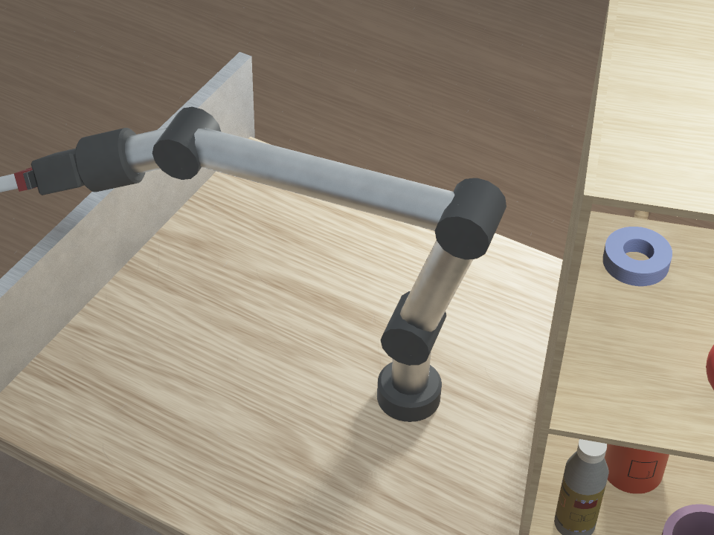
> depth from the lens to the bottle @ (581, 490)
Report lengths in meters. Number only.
1.5
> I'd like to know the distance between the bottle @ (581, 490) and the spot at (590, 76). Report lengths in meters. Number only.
1.9
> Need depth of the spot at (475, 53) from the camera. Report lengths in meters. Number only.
3.3
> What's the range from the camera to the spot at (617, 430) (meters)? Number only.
1.3
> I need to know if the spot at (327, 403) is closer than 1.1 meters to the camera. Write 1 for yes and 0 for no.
0
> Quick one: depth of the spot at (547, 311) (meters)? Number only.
1.8
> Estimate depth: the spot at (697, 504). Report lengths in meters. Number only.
1.6
